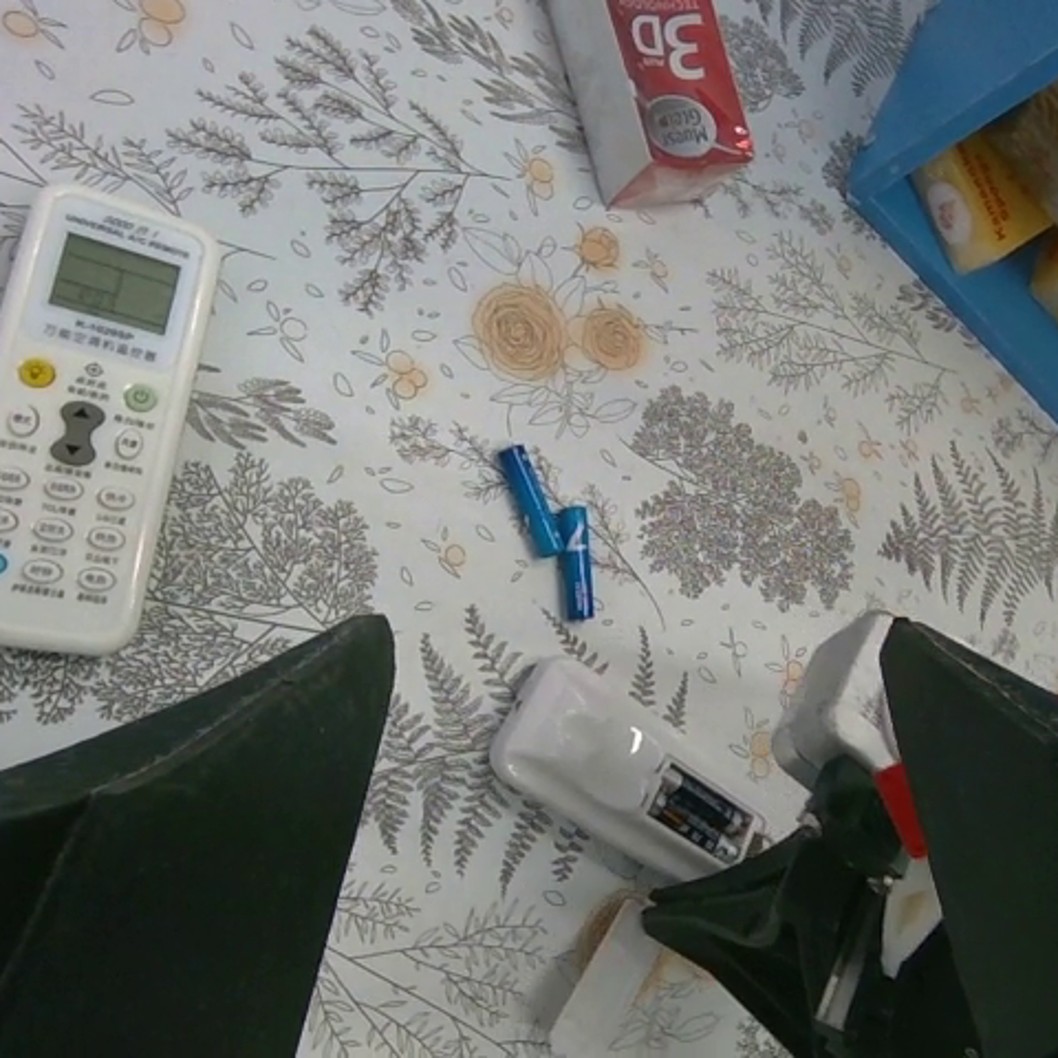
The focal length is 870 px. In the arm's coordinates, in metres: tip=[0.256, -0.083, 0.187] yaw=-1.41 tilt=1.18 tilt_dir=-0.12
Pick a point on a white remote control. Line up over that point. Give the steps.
White remote control: pixel (93, 358)
Where the gripper would land: (362, 679)
Offset right in the picture ≈ -0.088 m
Offset up in the picture ≈ 0.085 m
Picture right, in the arm's axes = (cos(yaw), sin(yaw)) = (cos(-1.41), sin(-1.41)) = (0.160, -0.987)
Picture up, in the arm's axes = (-sin(yaw), cos(yaw)) = (0.987, 0.160)
Move = offset right * picture right + offset up * picture up = -0.088 * (0.160, -0.987) + 0.085 * (0.987, 0.160) = (0.070, 0.100) m
Target = tip + move = (0.256, -0.083) + (0.070, 0.100) = (0.326, 0.017) m
Length of the move = sqrt(0.070^2 + 0.100^2) = 0.122 m
Lined up already (within 0.02 m)? 0.122 >= 0.02, so no
